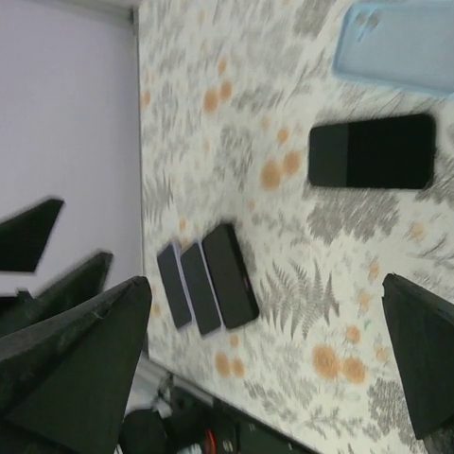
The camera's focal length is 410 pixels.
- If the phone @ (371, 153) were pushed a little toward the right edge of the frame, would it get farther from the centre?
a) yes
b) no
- a
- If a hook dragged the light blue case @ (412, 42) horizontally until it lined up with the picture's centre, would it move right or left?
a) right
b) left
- b
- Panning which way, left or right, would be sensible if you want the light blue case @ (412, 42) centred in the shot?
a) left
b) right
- b
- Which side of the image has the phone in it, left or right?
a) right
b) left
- a
